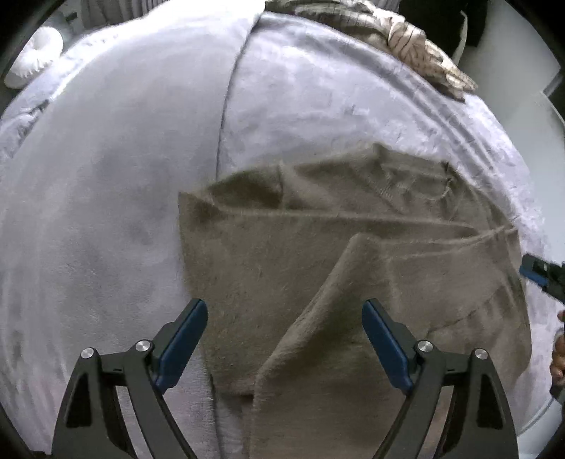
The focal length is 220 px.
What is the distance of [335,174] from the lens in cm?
19.9

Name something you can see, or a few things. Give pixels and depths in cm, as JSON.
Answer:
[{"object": "lilac-grey bed cover", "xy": [123, 159], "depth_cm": 15.5}, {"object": "taupe knitted garment", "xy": [317, 265], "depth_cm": 16.7}]

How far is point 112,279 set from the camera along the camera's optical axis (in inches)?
5.09

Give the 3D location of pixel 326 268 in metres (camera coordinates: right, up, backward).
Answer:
(0.034, -0.024, -0.167)

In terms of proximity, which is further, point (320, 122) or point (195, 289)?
point (320, 122)

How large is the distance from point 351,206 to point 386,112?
0.581 ft

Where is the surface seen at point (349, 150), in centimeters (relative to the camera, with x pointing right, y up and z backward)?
(7.1, 9.3, -21.1)

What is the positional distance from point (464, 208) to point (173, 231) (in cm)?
33.6

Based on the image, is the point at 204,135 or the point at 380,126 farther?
the point at 380,126

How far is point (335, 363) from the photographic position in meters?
0.128

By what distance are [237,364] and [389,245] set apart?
156mm

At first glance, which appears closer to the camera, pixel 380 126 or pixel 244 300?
pixel 244 300

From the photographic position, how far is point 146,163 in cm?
16.1

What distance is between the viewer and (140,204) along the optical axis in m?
0.152

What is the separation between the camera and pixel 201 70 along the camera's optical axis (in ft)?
0.688

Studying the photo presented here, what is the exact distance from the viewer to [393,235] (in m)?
0.184

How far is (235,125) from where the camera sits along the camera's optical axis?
202mm

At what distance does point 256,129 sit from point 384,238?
165 mm
